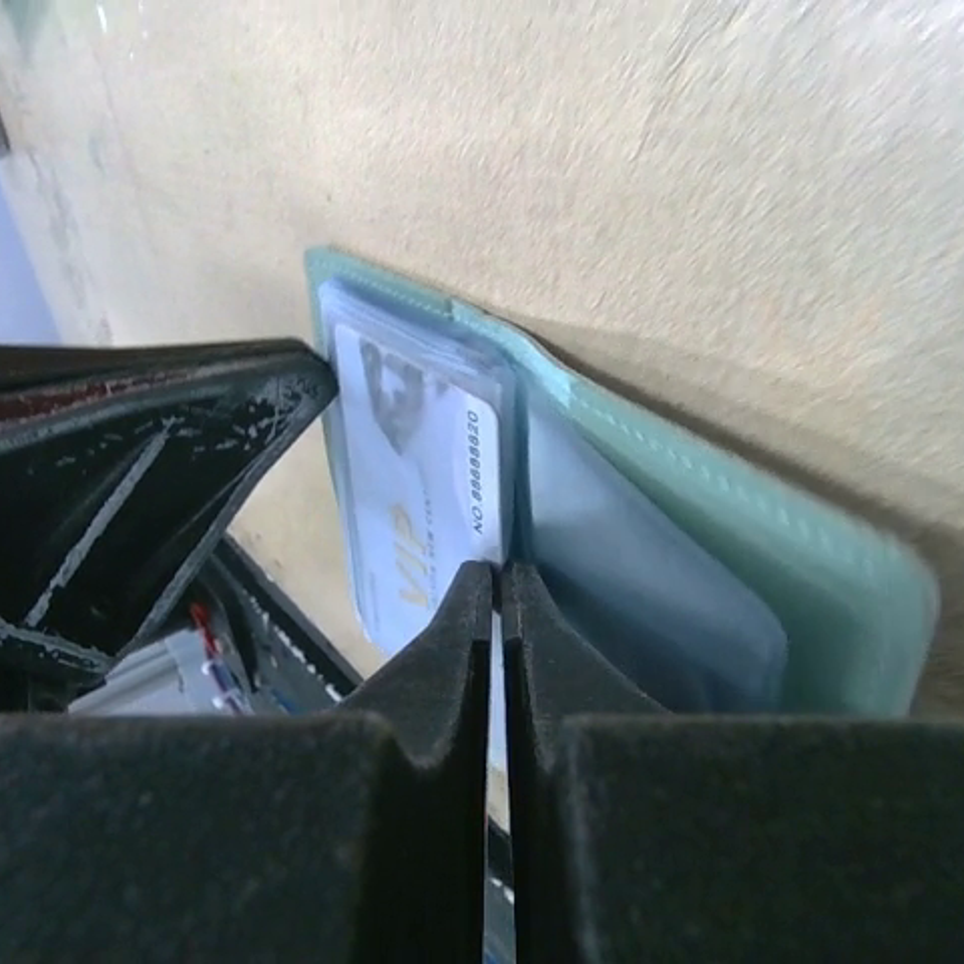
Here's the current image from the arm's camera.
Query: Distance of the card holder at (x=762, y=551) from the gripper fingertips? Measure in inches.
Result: 2.3 inches
